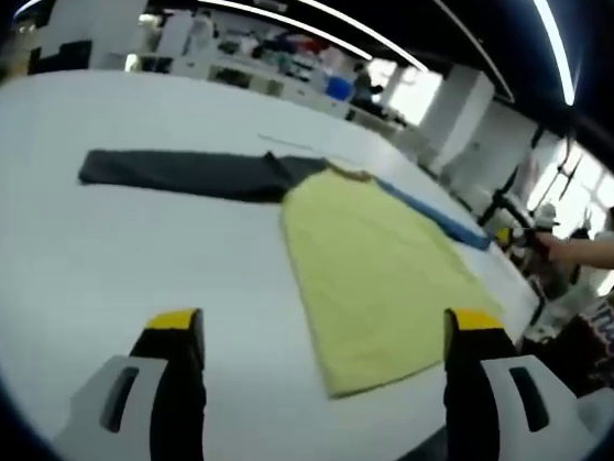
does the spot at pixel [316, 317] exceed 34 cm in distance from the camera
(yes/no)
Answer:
No
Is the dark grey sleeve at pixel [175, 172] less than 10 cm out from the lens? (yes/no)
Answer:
No
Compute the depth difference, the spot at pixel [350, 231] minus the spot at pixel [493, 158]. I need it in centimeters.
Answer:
Around -302.4 cm, I think.
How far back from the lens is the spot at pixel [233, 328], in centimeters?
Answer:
Depth: 16.2 cm.
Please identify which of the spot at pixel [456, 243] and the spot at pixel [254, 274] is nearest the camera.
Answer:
The spot at pixel [254, 274].
